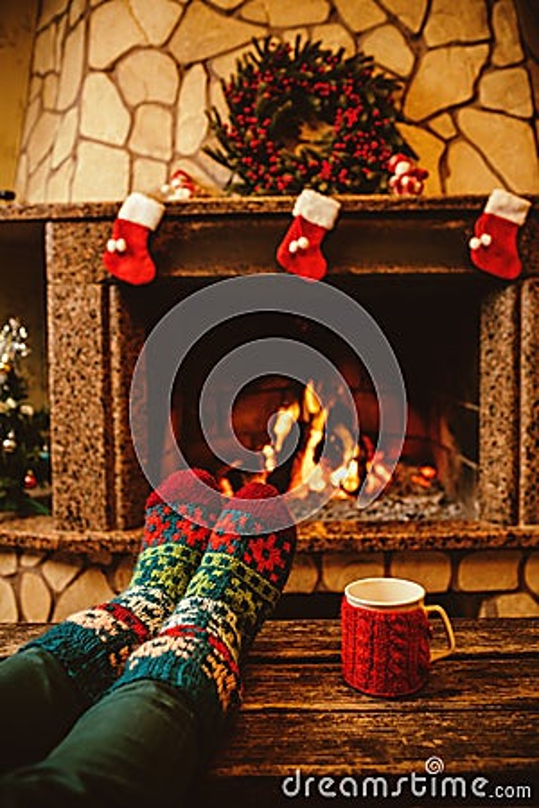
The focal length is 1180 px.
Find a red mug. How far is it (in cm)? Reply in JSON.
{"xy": [388, 636], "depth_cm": 103.8}
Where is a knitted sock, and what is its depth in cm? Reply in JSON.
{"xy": [223, 609], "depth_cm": 107.5}
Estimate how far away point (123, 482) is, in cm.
155.4
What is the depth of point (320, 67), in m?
1.605
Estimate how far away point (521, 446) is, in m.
1.538
